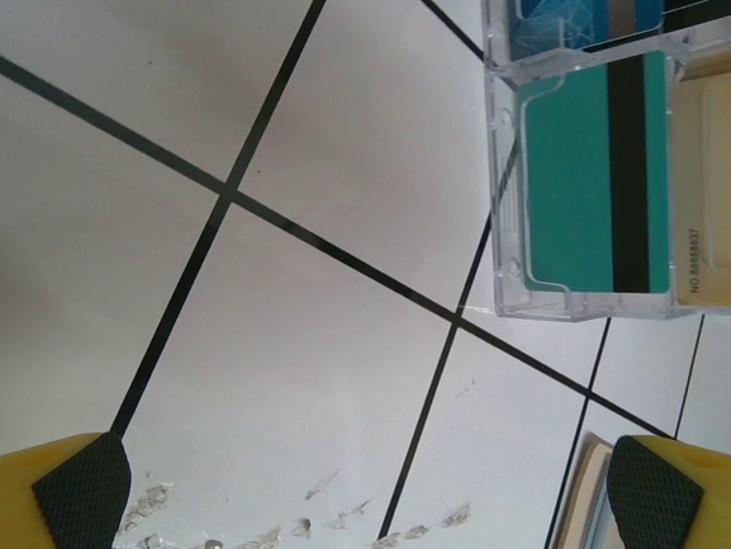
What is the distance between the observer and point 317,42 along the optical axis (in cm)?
15.8

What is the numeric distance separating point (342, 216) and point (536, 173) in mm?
87

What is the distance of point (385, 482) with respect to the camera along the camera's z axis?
17.7 centimetres

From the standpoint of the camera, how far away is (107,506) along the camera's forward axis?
0.09m

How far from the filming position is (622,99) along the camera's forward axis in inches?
7.12

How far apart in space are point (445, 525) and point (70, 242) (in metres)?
0.16

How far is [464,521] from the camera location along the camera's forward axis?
200 millimetres

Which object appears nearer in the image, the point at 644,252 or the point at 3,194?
the point at 3,194

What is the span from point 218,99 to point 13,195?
0.06 m

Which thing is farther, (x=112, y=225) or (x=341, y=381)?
(x=341, y=381)

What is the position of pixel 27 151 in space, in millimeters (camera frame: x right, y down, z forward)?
(-79, -29, 115)

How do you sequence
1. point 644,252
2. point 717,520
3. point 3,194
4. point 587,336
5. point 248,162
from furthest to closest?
point 587,336 > point 644,252 > point 248,162 > point 3,194 > point 717,520

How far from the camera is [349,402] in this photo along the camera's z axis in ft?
0.55

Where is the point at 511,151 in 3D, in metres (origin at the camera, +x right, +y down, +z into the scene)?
(0.059, -0.050, 0.204)

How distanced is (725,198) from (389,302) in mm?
130

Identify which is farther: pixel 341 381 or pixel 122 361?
pixel 341 381

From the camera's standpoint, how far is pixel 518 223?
20.6 cm

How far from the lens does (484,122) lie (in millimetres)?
200

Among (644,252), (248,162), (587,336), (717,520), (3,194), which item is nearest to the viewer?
(717,520)

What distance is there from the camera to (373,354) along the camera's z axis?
173 millimetres

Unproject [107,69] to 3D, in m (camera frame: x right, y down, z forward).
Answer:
(-0.065, -0.051, 0.124)

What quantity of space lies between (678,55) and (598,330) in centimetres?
12.8

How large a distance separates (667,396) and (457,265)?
0.19m
